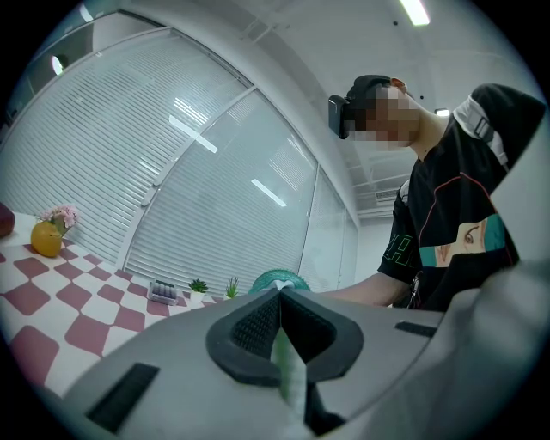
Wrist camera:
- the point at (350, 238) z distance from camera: 219 centimetres
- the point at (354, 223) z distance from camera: 250 centimetres
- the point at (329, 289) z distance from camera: 144 centimetres
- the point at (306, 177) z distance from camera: 125 centimetres
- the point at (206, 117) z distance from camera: 57 centimetres
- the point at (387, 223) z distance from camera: 250 centimetres
